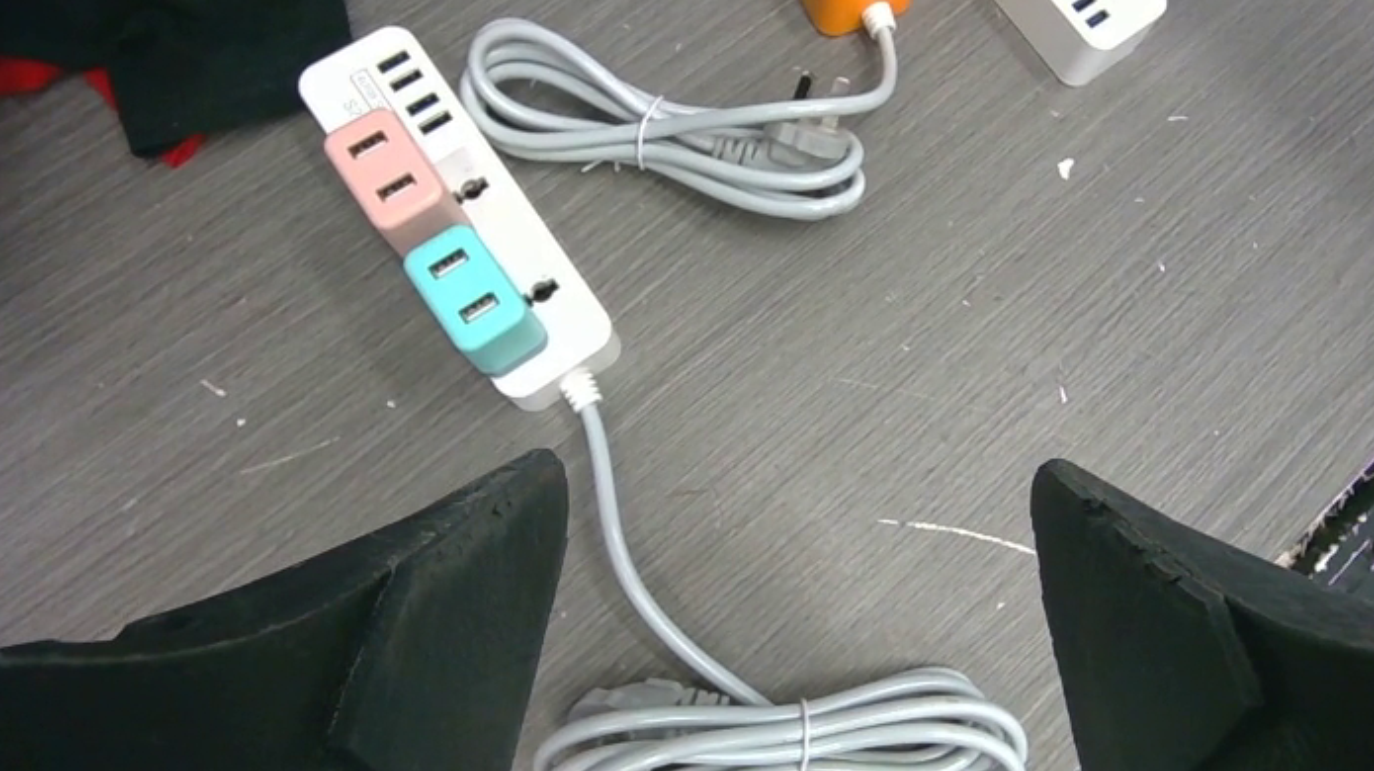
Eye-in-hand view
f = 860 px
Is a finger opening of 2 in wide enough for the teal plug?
Yep

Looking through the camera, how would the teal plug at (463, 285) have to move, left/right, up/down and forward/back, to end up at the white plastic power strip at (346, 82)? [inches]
Left: 2.7 in, then up: 3.3 in, then forward: 2.2 in

